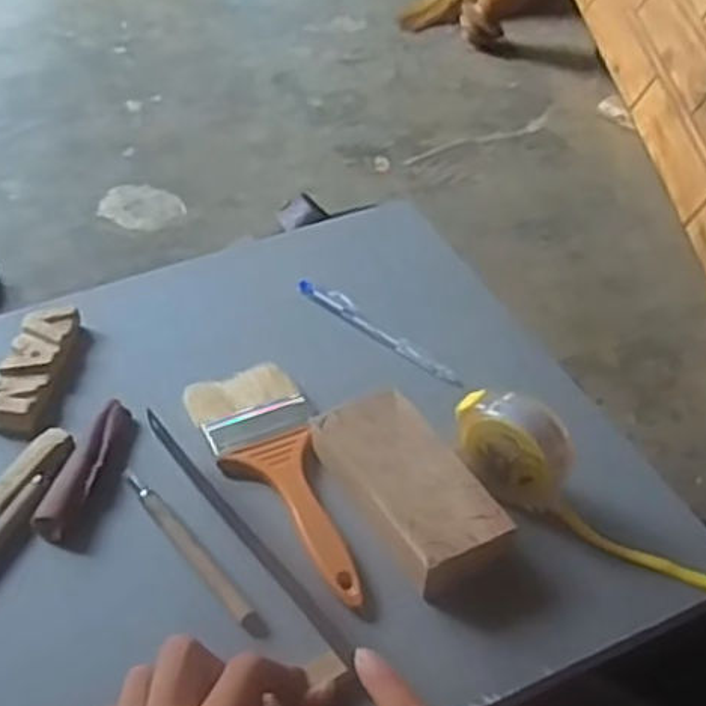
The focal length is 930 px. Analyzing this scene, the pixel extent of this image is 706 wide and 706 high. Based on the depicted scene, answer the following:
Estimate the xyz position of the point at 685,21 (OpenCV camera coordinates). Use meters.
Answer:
(0.325, -0.317, 0.968)

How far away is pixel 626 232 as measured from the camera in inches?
46.68

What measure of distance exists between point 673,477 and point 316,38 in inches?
37.11

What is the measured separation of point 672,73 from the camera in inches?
37.80

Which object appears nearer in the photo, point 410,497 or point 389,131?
point 410,497

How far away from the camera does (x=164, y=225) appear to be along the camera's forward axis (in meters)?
1.150

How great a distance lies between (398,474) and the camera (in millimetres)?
517

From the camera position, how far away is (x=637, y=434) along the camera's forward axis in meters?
0.922

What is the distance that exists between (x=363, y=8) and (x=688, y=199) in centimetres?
89.6

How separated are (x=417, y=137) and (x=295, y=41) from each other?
0.334 metres

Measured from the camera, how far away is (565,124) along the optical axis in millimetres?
1382

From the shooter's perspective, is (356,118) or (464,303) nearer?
(464,303)

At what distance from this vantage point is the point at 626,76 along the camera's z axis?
3.422ft

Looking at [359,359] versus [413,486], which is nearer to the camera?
[413,486]

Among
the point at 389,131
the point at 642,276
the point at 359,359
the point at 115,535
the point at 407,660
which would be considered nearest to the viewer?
the point at 407,660

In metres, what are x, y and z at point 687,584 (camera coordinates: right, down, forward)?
(0.186, 0.129, 0.505)

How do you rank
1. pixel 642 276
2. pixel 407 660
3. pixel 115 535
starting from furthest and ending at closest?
pixel 642 276 > pixel 115 535 > pixel 407 660

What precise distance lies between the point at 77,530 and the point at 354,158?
84.3 cm

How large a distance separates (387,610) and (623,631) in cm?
12.9

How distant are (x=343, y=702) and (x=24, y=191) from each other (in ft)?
3.050

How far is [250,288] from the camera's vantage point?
27.26 inches

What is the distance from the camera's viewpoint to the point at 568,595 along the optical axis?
501 millimetres

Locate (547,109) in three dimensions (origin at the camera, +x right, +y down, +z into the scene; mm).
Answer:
(279, -341, 1404)
